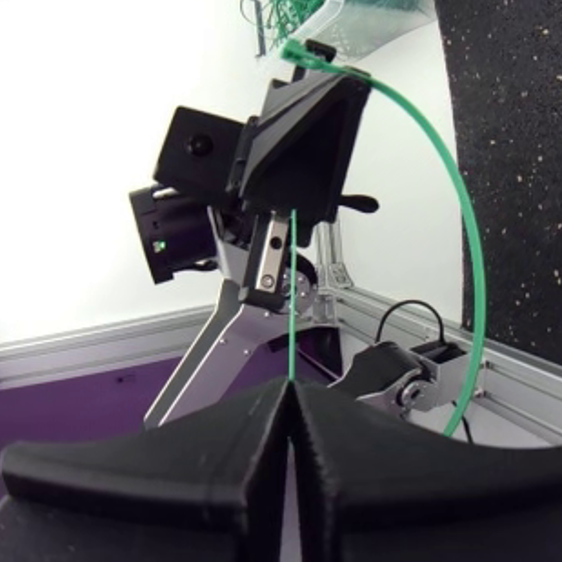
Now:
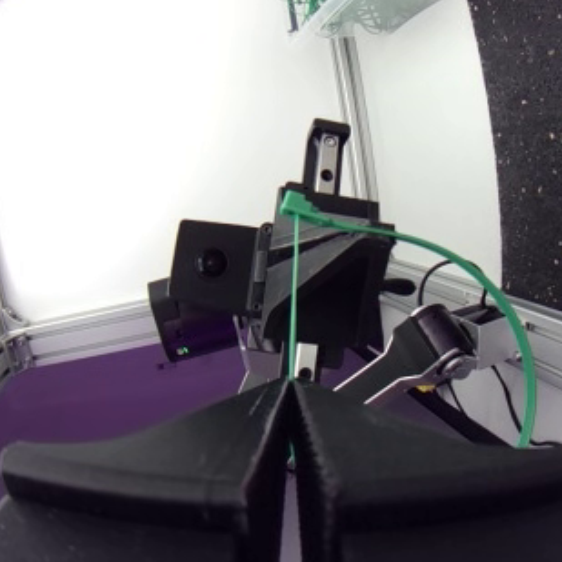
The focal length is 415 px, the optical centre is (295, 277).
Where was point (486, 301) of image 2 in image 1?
[445, 338]
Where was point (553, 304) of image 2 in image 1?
[514, 344]
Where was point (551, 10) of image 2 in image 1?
[528, 50]
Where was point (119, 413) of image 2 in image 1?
[78, 427]
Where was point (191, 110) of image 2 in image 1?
[155, 132]
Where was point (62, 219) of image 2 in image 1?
[23, 241]
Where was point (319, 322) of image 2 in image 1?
moved
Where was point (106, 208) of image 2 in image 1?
[66, 231]
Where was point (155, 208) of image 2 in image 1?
[116, 232]
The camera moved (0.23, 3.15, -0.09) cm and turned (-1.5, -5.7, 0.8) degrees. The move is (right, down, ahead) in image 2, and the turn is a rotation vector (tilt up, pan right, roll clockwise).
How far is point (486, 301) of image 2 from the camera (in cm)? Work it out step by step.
Same point in image 1: (445, 338)
Lens distortion: too large to triangulate
Depth ≈ 48.3 cm
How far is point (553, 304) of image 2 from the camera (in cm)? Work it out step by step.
Same point in image 1: (514, 344)
Lens distortion: too large to triangulate
Depth ≈ 40.4 cm
